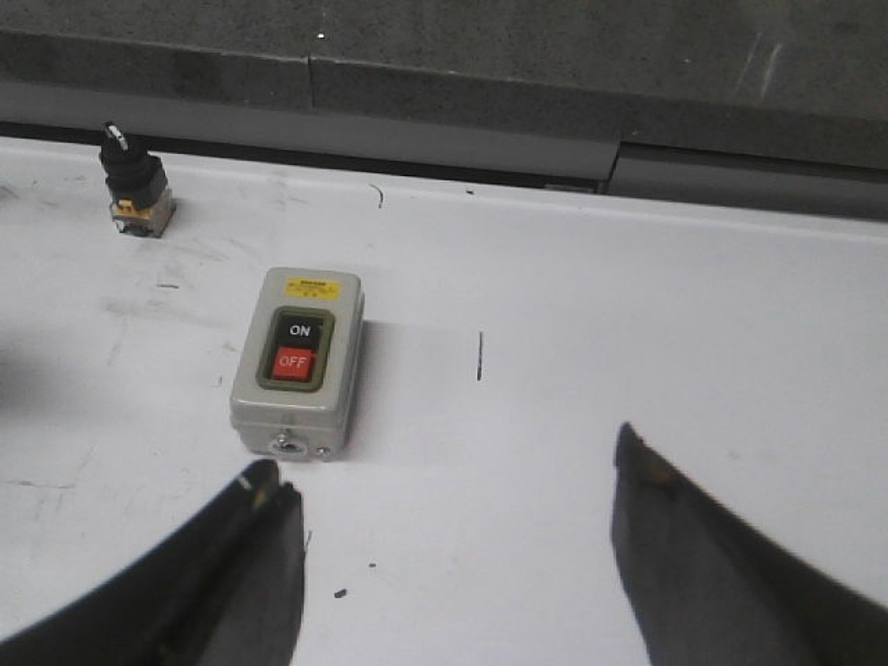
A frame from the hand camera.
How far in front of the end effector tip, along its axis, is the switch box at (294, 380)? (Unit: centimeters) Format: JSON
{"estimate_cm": 21.3}
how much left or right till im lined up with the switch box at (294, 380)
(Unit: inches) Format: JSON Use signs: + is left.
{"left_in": 3.1}
